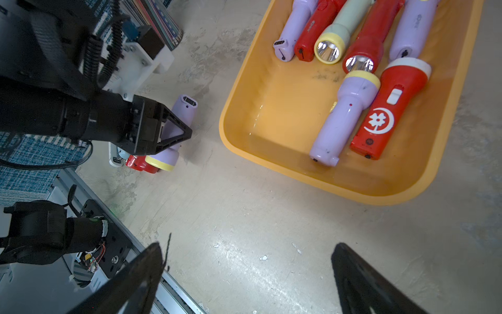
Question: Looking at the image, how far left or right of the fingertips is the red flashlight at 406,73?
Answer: With respect to the gripper tips, the lateral displacement of the red flashlight at 406,73 is 7.6 in to the right.

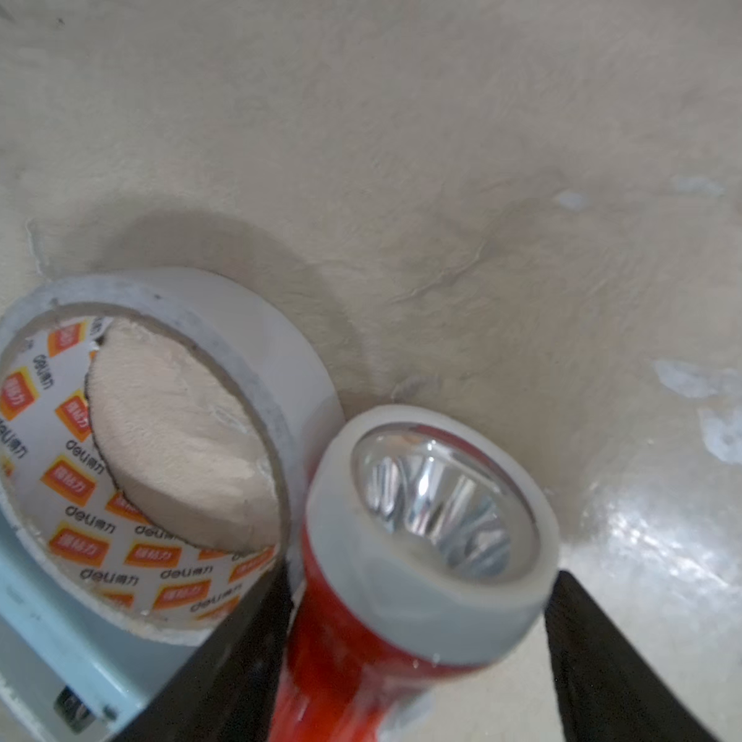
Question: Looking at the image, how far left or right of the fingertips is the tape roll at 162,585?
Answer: With respect to the gripper tips, the lateral displacement of the tape roll at 162,585 is 2.9 in to the left.

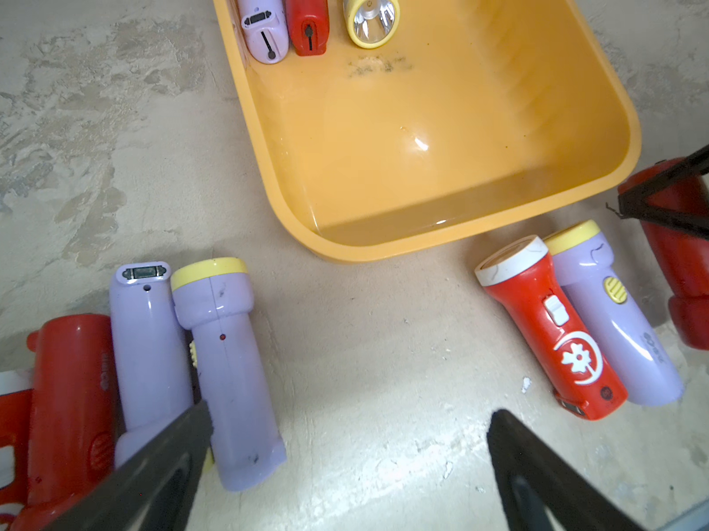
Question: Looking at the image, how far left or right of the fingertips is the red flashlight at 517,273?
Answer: With respect to the gripper tips, the lateral displacement of the red flashlight at 517,273 is 4.2 in to the right.

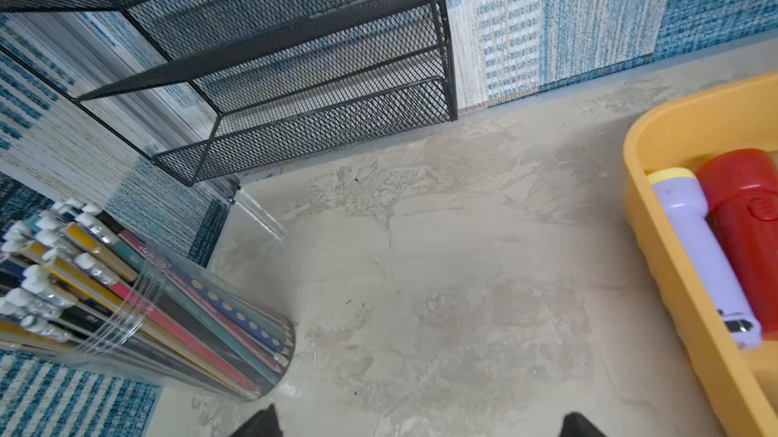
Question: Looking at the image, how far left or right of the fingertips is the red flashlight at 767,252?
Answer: With respect to the gripper tips, the lateral displacement of the red flashlight at 767,252 is 8.5 in to the right.

